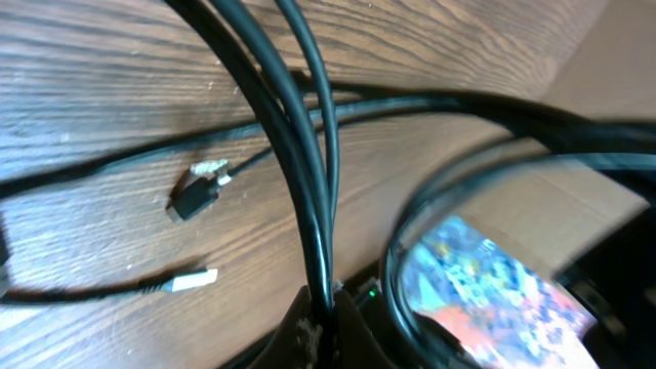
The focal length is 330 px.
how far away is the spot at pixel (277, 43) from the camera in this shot 14.7 cm
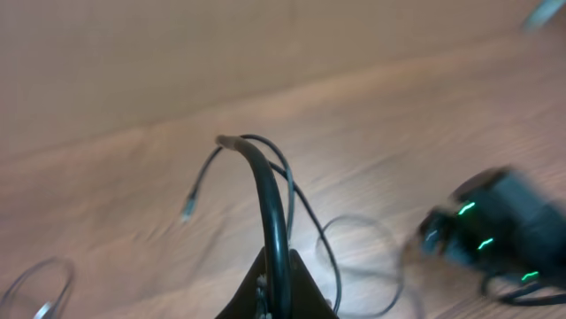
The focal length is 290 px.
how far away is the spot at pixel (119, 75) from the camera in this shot 54.2 cm
